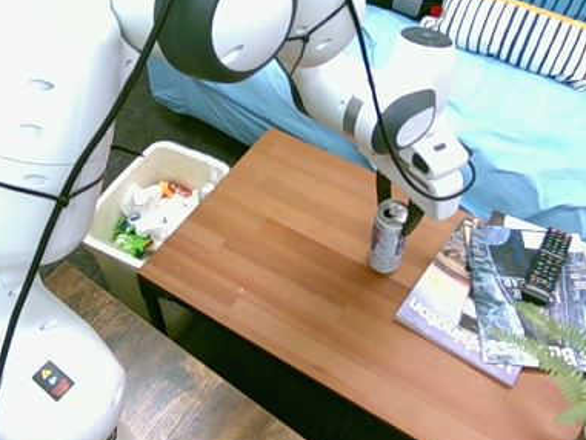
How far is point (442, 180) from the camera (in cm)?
83.1
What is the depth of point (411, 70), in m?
0.748
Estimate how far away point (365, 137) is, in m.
0.753
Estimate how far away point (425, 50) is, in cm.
75.0
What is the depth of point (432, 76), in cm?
76.2
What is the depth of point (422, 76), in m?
0.752
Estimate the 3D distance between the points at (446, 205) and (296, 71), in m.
0.293
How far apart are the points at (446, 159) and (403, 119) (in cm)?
13.1
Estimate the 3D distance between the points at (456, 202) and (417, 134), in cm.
14.8
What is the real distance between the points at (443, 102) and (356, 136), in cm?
13.6
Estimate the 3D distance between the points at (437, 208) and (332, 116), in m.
0.209
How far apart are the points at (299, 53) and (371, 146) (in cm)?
23.3
